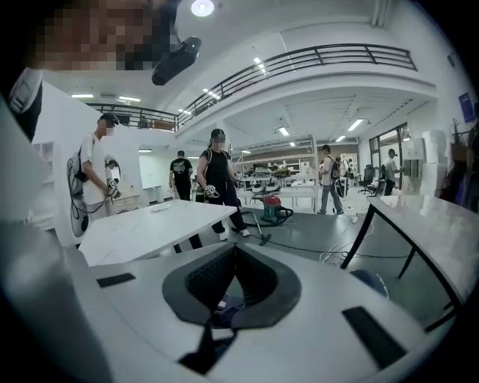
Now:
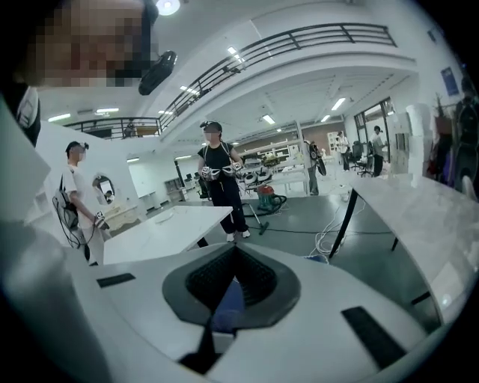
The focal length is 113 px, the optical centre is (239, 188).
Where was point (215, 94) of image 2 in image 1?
[236, 99]
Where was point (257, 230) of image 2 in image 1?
[259, 240]
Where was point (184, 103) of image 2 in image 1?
[204, 104]
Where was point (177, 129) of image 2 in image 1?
[193, 128]
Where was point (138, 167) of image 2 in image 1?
[148, 159]
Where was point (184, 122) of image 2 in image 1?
[201, 122]
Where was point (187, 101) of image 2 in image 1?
[207, 103]
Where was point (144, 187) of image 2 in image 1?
[150, 179]
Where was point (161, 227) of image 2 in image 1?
[156, 215]
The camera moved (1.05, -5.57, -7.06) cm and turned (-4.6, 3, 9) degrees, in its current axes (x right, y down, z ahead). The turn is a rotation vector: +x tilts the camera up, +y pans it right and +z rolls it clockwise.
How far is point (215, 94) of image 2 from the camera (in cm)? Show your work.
In image 1: (236, 99)
Lens distortion: too large to triangulate
Depth by eye ≈ 216.3 cm
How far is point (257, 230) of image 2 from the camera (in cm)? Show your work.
In image 1: (259, 240)
Lens distortion: small
Corrected for the turn = (259, 240) rotated by (4.6, -3, -9) degrees = (259, 226)
Shift in y = 226 - 230 = -4 px, too small to triangulate
Depth by eye ≈ 159.1 cm
